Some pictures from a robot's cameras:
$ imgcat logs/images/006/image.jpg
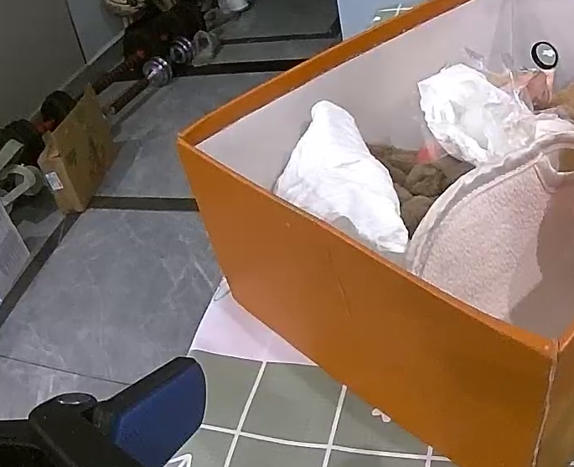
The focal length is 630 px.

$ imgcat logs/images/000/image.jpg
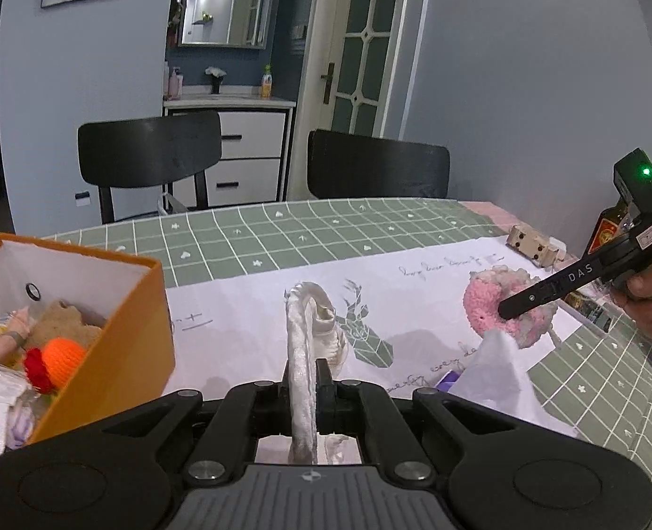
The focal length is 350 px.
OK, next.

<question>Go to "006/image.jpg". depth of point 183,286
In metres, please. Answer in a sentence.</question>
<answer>Point 183,286 sits about 1.49 m away.</answer>
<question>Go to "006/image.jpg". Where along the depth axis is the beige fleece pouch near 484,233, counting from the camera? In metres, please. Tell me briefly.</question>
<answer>About 0.26 m from the camera.</answer>
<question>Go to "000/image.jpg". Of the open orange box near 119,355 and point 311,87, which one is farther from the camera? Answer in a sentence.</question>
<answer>Point 311,87 is further.</answer>
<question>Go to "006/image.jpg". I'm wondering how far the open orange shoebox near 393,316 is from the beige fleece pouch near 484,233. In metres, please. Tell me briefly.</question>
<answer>About 0.06 m apart.</answer>
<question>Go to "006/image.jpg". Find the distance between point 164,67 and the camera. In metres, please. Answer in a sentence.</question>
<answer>Point 164,67 sits about 2.39 m away.</answer>
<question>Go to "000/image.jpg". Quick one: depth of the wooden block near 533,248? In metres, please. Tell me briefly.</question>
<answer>Roughly 0.65 m.</answer>
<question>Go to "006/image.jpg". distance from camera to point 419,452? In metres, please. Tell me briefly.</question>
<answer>Maybe 0.27 m.</answer>
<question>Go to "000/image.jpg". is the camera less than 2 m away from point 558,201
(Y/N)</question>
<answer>Y</answer>
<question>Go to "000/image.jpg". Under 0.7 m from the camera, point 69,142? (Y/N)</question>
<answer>N</answer>
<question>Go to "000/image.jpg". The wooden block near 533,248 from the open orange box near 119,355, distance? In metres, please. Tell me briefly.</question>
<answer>Looks like 0.74 m.</answer>
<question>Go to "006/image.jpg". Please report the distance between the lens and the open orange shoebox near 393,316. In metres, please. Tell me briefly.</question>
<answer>About 0.22 m from the camera.</answer>
